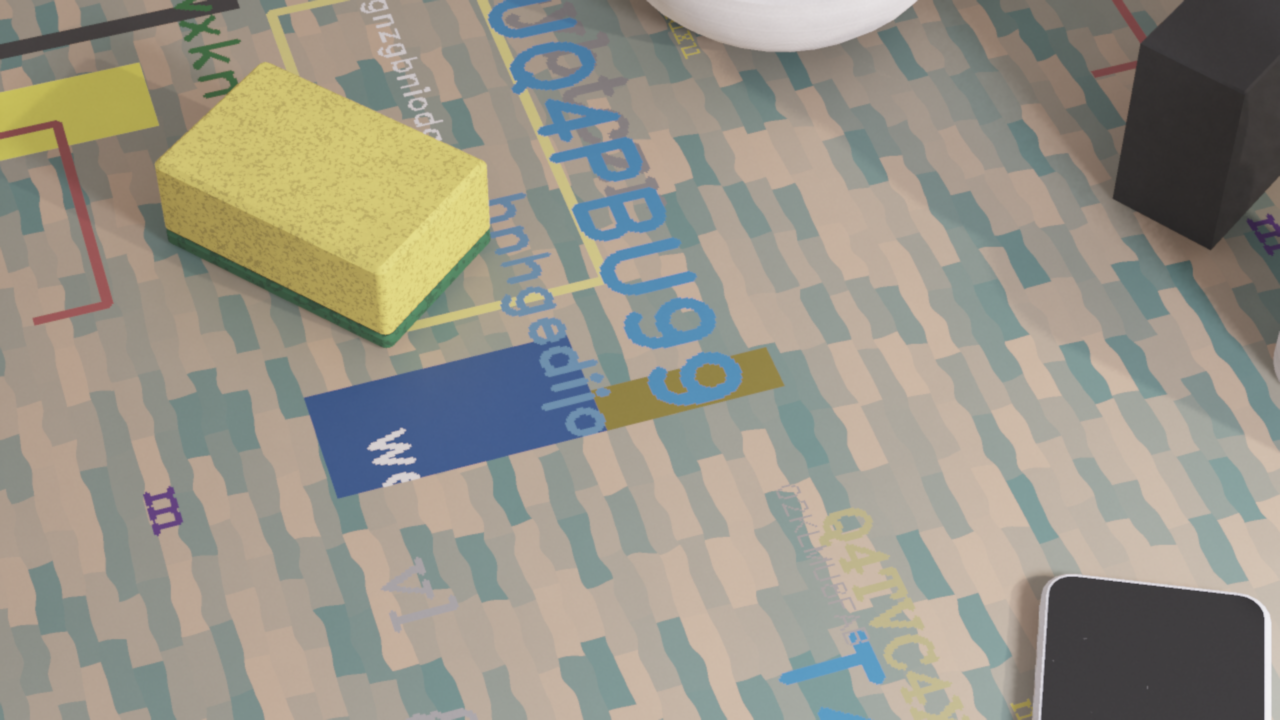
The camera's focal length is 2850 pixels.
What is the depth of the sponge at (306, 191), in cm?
95.9
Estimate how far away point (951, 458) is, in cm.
92.3
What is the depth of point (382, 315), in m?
0.940
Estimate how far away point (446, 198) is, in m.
0.946
